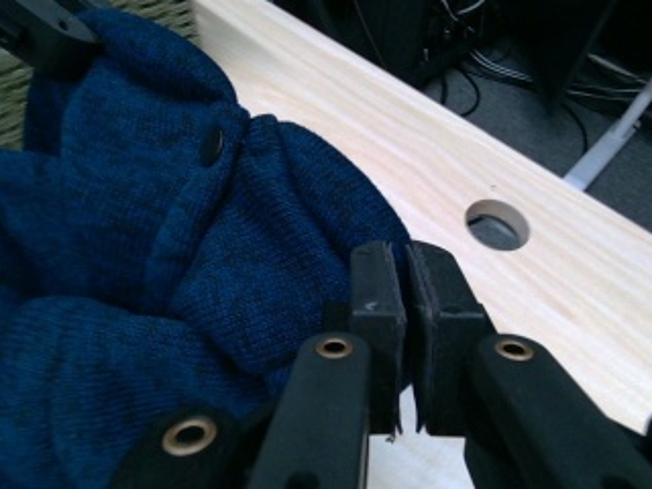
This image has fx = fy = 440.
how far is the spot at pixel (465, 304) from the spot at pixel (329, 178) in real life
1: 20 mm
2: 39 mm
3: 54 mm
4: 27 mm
3: 54 mm
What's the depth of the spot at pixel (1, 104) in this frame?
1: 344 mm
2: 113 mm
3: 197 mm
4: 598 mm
1: 344 mm
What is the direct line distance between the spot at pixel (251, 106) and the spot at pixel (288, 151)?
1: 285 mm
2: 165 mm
1: 285 mm
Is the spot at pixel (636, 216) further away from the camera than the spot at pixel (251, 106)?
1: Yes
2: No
1: Yes
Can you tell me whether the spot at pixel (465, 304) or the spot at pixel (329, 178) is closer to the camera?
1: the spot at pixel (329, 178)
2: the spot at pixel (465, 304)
2: the spot at pixel (465, 304)
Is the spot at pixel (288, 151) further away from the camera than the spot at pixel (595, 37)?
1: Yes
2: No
2: No
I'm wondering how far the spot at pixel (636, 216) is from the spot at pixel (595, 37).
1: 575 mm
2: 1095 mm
1: 575 mm
